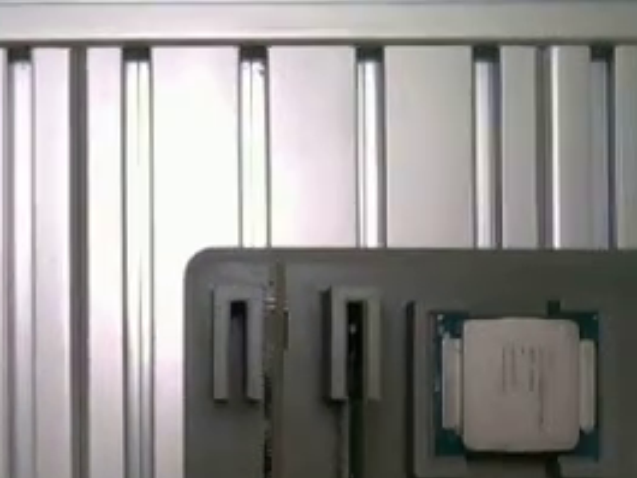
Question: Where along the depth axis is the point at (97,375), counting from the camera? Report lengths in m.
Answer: 0.309

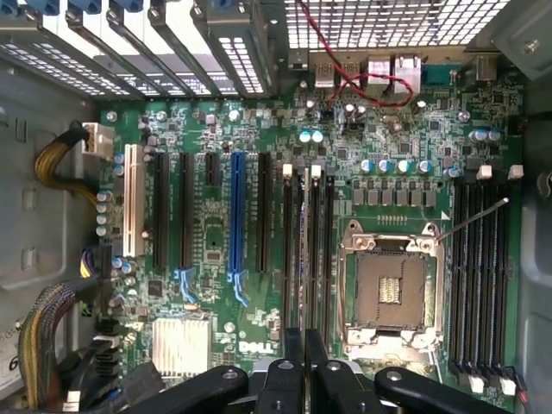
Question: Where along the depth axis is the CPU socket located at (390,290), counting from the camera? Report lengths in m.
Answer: 0.254

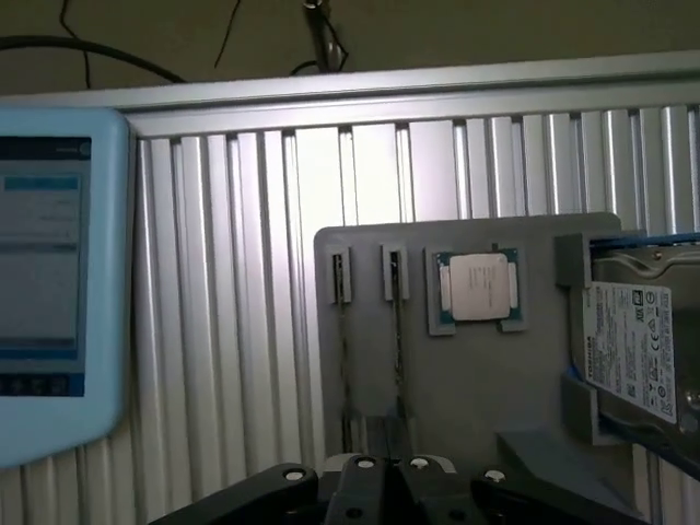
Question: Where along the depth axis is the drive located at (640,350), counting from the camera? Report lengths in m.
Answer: 0.211

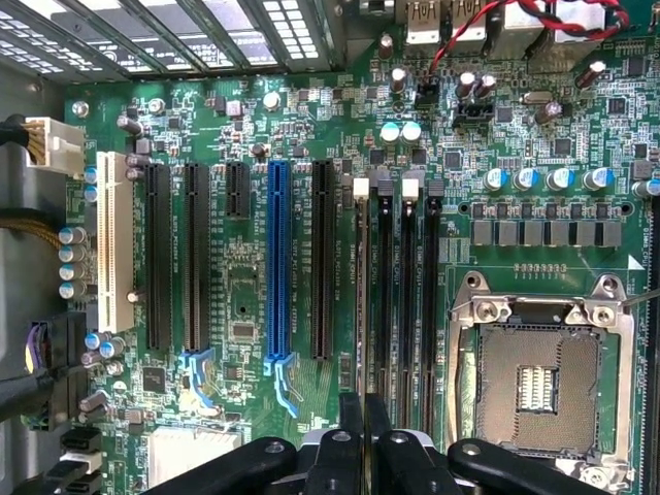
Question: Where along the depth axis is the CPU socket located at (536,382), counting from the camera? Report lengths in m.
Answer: 0.179

